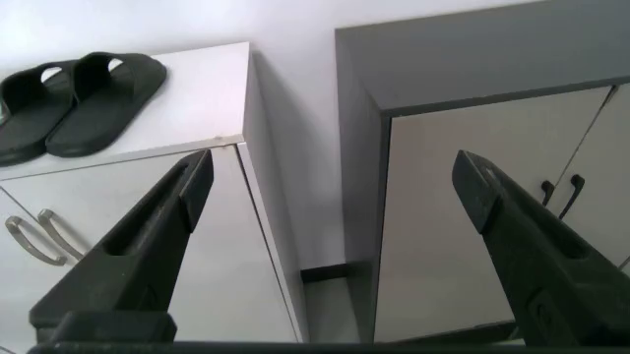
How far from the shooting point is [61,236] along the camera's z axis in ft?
1.59

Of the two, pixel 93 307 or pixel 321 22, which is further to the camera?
pixel 321 22

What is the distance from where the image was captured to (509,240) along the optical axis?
91mm

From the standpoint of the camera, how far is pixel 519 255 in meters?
0.09

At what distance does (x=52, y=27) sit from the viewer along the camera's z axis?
0.57 meters

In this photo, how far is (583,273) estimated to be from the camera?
2.77 inches

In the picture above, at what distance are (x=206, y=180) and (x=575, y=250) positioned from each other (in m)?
0.11

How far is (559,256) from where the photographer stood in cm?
7.6

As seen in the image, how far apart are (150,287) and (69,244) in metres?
0.55

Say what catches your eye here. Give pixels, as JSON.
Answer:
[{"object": "black slippers", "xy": [74, 93]}]

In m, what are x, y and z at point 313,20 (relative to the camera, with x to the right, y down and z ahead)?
(0.002, -0.312, 0.634)

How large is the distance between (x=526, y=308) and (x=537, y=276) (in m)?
0.01

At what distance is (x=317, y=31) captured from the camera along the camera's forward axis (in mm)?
651

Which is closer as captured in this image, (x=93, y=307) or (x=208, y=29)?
(x=93, y=307)

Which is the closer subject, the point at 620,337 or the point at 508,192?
the point at 620,337

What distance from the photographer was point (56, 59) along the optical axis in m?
0.61

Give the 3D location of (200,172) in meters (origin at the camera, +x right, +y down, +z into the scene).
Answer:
(-0.039, -0.001, 0.112)

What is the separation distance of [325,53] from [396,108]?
0.31m
